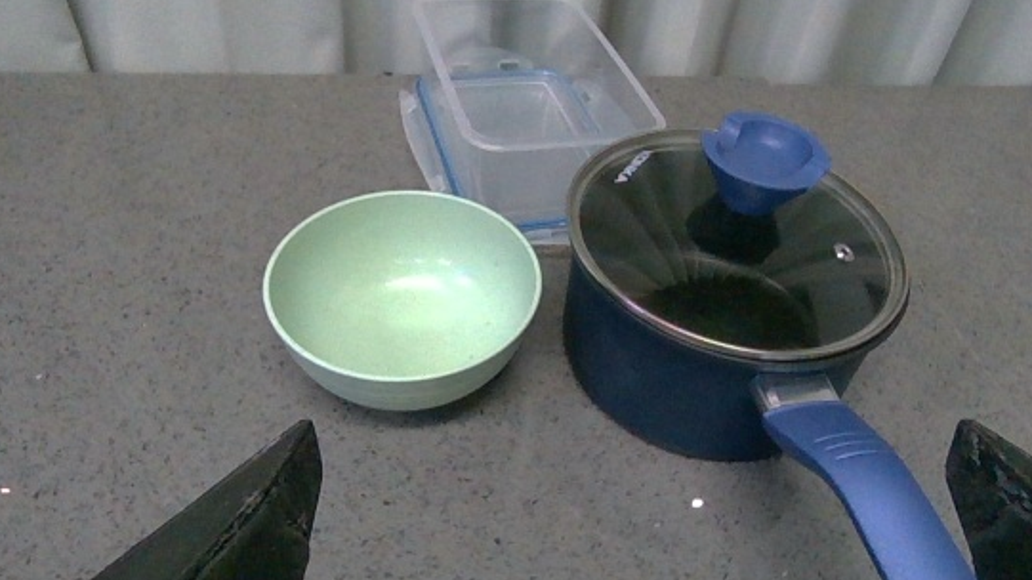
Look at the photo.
distance from camera to the green bowl?
a. 42.5 cm
b. 20.9 cm
a. 42.5 cm
Give me the width of the green bowl, please.
a. 46.5 cm
b. 24.5 cm
c. 12.9 cm
d. 88.3 cm
c. 12.9 cm
